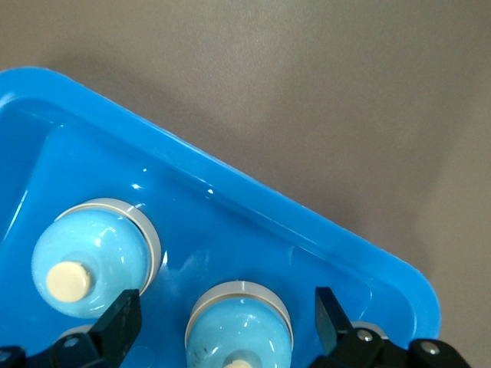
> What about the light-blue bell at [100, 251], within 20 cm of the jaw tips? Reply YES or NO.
YES.
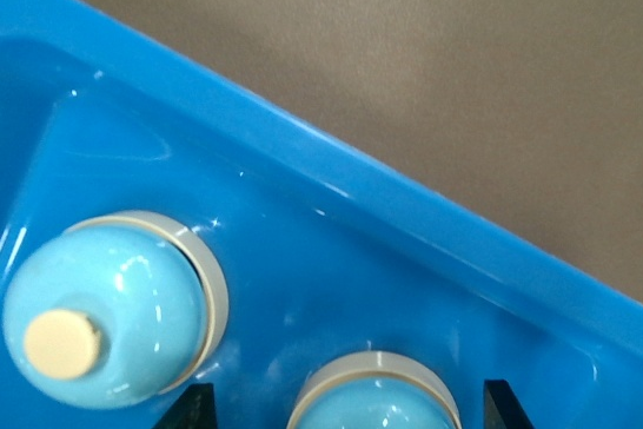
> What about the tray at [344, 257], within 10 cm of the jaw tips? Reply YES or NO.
YES.
